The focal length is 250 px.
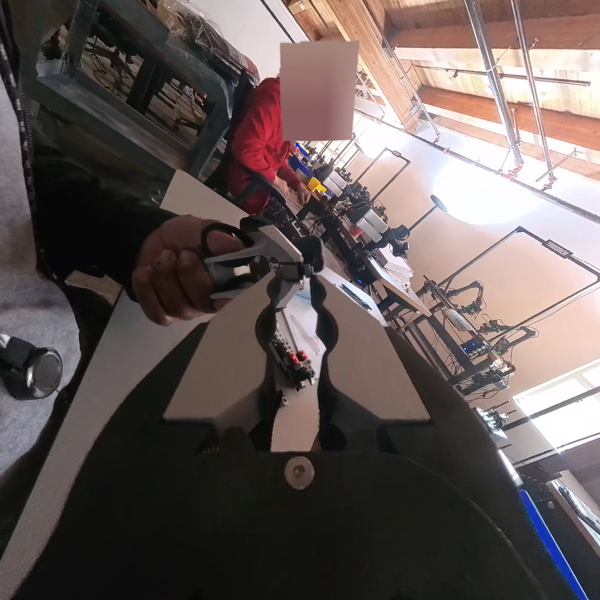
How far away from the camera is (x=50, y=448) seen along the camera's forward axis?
6.62 inches

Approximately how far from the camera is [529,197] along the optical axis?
3667mm

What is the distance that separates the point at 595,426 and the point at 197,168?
4.375 meters

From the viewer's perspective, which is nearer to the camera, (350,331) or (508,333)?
(350,331)

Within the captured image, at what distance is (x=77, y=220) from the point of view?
0.255 meters

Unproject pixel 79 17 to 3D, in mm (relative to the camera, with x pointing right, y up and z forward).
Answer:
(-1334, 1709, 1521)

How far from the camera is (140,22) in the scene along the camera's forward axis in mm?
1219

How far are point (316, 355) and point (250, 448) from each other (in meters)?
0.389

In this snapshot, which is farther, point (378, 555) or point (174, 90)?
point (174, 90)

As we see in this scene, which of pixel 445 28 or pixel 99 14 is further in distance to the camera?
pixel 445 28

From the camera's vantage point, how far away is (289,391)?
33.9cm

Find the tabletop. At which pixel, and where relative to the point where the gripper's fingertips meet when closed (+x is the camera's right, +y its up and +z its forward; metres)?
(136, 324), offset (-0.163, -0.040, 0.101)

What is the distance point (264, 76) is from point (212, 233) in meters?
6.311

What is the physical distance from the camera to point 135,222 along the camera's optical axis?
252mm

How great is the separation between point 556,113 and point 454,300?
270.3cm

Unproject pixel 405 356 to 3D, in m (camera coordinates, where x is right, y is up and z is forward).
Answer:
(0.035, -0.019, 0.083)

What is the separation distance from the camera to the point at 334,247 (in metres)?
4.386

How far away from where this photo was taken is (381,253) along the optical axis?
5.788ft
